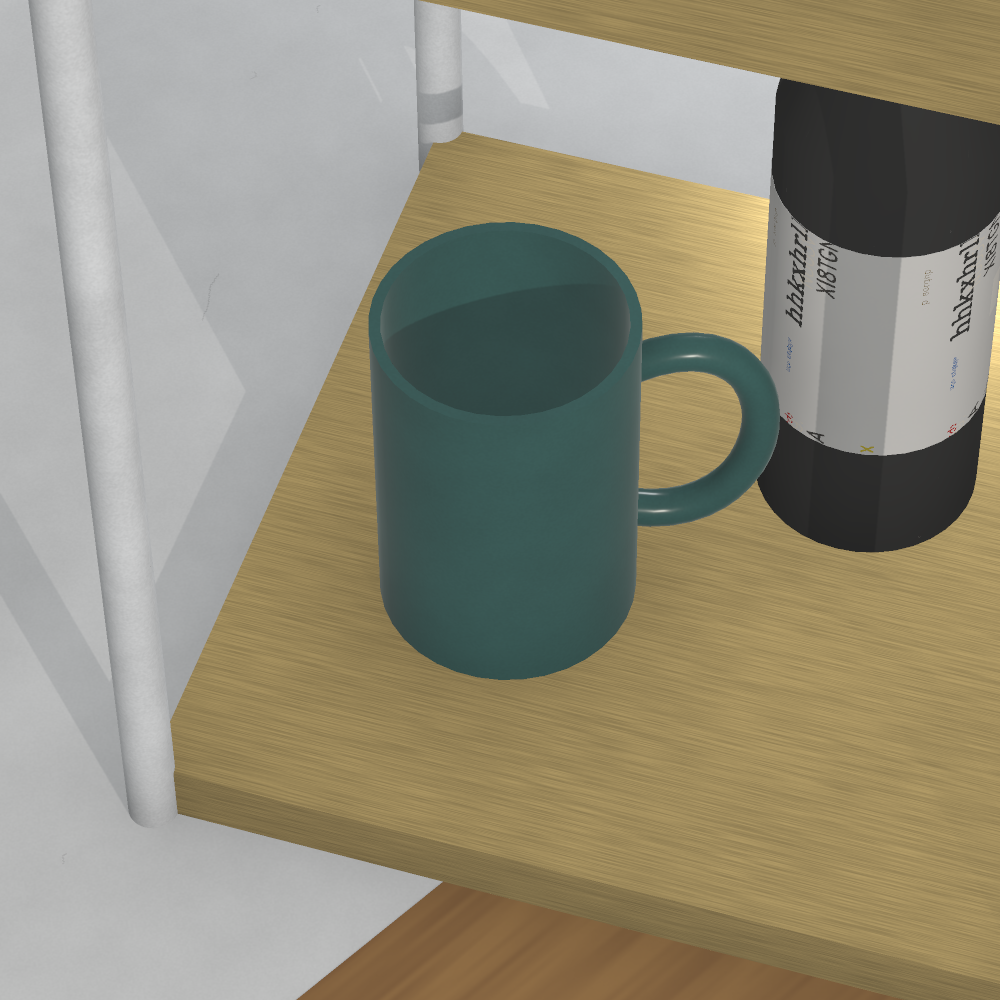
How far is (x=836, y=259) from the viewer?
1.088 m

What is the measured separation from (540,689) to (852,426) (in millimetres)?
106

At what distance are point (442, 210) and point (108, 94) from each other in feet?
0.397

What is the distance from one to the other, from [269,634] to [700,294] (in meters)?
0.168

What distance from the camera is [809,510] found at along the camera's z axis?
3.821ft

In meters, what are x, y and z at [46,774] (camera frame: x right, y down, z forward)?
(-0.119, 0.072, 1.147)

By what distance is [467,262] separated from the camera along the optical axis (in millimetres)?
1114

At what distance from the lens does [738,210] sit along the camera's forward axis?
1251mm

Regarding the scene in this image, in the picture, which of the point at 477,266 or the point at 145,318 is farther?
the point at 145,318

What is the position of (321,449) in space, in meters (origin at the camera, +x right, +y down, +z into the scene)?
(-0.049, -0.014, 1.195)

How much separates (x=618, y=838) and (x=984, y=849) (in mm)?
92

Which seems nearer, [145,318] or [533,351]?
[533,351]

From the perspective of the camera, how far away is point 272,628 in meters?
1.155

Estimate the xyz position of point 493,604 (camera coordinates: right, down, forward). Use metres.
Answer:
(-0.002, 0.027, 1.119)

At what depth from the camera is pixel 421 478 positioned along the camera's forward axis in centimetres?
109.2

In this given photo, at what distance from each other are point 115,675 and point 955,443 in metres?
0.230

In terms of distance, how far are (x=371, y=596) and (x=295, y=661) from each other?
0.029 meters

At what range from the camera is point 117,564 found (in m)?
1.052

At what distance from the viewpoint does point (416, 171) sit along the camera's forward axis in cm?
128.6

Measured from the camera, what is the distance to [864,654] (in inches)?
45.19

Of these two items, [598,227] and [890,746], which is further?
[598,227]
